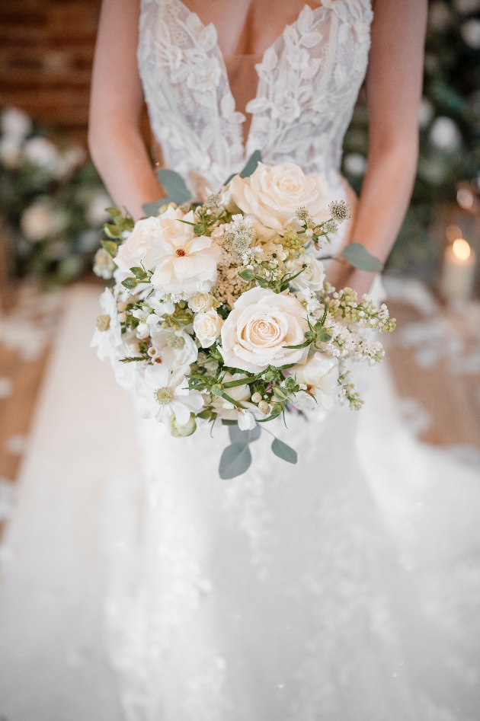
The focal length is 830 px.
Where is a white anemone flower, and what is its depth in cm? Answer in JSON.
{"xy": [184, 259], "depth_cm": 74.4}
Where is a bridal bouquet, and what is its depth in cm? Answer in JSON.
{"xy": [234, 307], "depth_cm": 73.9}
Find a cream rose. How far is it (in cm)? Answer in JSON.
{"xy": [279, 196], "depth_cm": 78.4}
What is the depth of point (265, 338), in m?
0.72
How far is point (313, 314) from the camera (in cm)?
76.3
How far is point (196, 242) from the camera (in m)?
0.76
